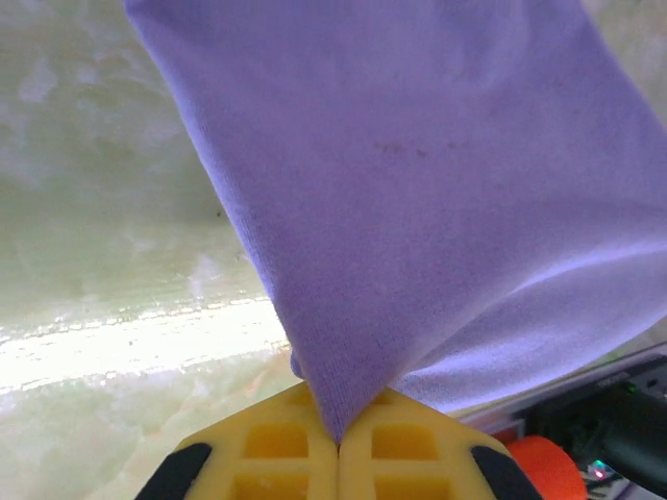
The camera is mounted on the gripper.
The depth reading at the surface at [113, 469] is 165 mm.
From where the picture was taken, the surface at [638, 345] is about 357 mm away.
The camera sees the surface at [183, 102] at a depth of 149 mm.
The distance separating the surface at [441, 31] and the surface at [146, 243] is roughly 165 mm.
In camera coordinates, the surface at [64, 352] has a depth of 150 mm.
